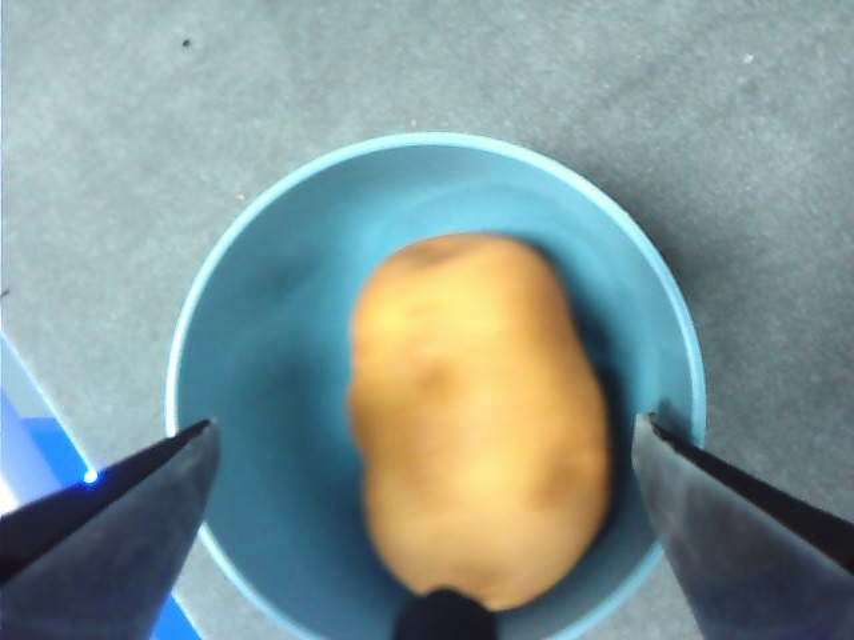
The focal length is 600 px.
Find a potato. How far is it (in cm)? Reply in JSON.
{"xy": [478, 412], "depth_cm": 13.2}
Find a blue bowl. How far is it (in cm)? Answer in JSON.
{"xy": [259, 360], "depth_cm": 16.7}
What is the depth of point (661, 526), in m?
0.109
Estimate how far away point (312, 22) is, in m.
0.201
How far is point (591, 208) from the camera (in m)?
0.135
